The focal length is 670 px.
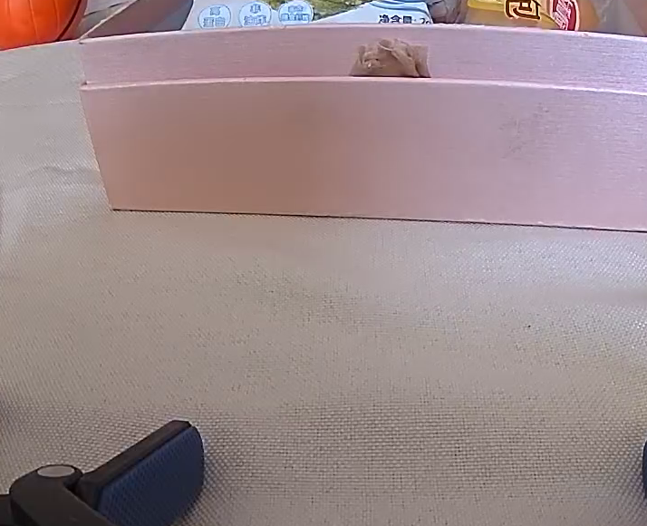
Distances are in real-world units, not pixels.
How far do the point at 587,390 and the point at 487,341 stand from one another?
3.0 cm

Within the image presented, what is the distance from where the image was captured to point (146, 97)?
0.700 feet

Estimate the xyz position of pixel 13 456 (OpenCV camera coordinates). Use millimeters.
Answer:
(-82, 49, 157)

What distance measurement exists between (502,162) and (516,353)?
63mm

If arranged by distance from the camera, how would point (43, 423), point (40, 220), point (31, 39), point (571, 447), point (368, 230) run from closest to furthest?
point (571, 447), point (43, 423), point (368, 230), point (40, 220), point (31, 39)

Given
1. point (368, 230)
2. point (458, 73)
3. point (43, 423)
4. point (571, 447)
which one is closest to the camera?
point (571, 447)

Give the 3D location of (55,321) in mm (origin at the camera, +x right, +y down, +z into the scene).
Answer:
(-84, 18, 199)

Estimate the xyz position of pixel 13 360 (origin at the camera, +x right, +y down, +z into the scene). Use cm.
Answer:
(-9.4, 2.8, 18.7)

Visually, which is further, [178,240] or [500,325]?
[178,240]

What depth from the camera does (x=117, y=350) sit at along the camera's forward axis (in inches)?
7.36

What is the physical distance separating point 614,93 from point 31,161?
9.65 inches

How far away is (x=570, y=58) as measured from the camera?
0.178 meters

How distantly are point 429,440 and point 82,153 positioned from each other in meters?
0.211

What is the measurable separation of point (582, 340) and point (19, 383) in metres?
0.158

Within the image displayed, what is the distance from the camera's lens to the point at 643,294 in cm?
18.1

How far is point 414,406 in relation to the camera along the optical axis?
16.1 cm

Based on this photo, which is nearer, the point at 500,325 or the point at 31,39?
the point at 500,325

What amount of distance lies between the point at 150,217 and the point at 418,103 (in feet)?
0.345

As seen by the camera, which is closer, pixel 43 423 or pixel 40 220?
pixel 43 423

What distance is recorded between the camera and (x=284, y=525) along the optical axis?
0.138 m

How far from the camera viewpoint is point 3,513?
0.084 metres

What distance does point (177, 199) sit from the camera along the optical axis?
0.236 m

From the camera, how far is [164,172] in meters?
0.230
